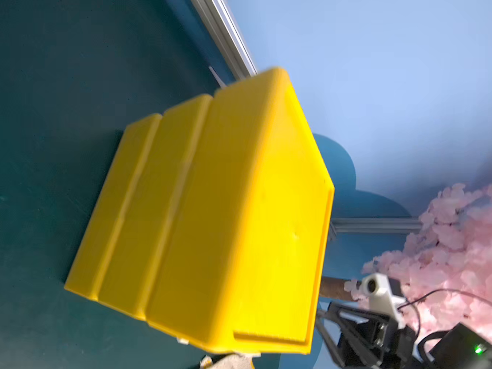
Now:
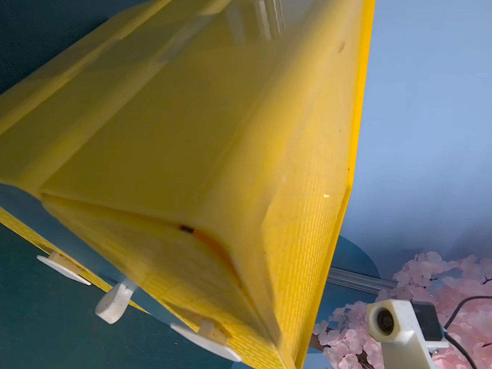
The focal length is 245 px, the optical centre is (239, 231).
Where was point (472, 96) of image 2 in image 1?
[449, 44]
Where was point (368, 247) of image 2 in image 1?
[391, 194]
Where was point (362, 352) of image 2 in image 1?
hidden
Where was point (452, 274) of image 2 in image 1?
[478, 204]
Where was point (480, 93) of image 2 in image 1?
[456, 40]
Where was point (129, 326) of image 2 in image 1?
hidden
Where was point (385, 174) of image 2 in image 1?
[385, 131]
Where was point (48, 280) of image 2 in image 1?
hidden
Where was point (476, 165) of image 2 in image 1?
[475, 100]
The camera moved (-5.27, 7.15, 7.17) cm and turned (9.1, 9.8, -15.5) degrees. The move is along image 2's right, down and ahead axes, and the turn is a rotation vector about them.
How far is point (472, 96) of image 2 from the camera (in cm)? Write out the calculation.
Match in image 1: (449, 44)
Lens distortion: small, but non-square pixels can throw off triangulation
Estimated depth ≈ 33.6 cm
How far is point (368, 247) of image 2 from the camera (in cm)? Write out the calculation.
Match in image 1: (391, 194)
Lens distortion: small
Corrected for the turn = (391, 194) rotated by (-9.1, -9.8, 15.5) degrees = (337, 267)
Parallax in x = 337 - 368 = -31 px
Pixels from centre = 337 - 239 = 98 px
Depth = (focal length · move right - pixels from centre · move ahead) / parallax = (245 · (-5.27) - 98 · 7.17) / (-31) = (-1291.15 - 702.66) / (-31) = -1993.81 / (-31) = 64.3 cm
